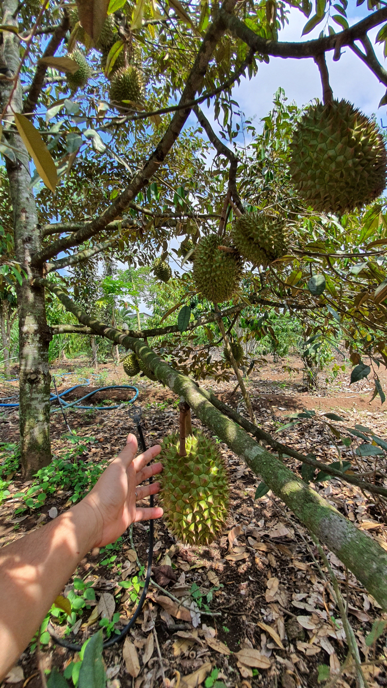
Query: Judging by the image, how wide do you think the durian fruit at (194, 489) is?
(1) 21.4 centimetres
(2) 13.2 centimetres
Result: 2
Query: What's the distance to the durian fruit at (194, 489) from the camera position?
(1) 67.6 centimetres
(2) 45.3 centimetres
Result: 1
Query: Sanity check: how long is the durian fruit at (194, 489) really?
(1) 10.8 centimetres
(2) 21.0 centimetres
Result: 2
